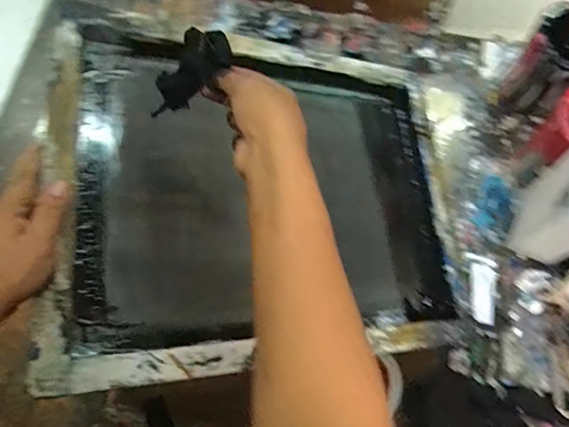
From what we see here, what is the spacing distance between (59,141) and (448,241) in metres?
0.489

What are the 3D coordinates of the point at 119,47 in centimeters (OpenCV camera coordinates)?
(-19.0, -19.2, 56.4)

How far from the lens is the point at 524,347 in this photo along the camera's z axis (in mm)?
623

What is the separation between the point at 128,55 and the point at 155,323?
30.9 centimetres

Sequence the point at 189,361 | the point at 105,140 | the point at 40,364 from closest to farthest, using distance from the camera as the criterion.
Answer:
1. the point at 40,364
2. the point at 189,361
3. the point at 105,140

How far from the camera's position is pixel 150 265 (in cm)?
51.0

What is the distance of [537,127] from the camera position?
67.0 cm

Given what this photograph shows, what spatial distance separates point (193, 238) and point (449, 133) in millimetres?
464

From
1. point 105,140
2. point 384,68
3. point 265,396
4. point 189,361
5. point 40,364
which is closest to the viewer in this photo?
point 265,396

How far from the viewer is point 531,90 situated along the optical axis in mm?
698

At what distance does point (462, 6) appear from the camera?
1856mm

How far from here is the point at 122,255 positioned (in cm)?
50.2

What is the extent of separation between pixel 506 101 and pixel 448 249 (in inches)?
10.77

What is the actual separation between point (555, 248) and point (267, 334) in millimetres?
446

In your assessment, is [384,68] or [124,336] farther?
[384,68]

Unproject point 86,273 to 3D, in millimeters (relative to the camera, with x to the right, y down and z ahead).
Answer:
(-192, 58, 484)

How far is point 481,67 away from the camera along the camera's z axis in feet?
2.555

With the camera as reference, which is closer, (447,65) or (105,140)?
(105,140)

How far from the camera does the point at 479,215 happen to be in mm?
704

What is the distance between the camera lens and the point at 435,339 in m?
0.599

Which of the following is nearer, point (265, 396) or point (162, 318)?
point (265, 396)

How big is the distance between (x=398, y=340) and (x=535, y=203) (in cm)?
25.3

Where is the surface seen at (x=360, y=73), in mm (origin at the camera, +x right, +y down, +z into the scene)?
(114, -209, 702)
